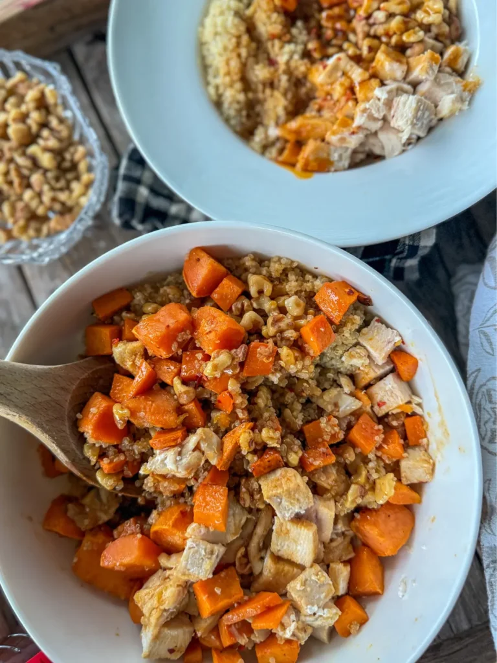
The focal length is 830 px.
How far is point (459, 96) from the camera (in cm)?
28.1
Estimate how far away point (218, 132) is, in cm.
30.5
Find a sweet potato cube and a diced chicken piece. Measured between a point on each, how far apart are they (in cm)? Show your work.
Sweet potato cube: at (94, 568), depth ≈ 28.0 cm
Diced chicken piece: at (161, 599), depth ≈ 26.4 cm
Offset in the image plane ≈ 2.5 cm
Depth offset = 28.0 - 26.4 = 1.6 cm
Total distance = sqrt(offset in the image plane^2 + depth offset^2) = sqrt(2.5^2 + 1.6^2) = 3.0 cm
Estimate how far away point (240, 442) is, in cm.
26.0
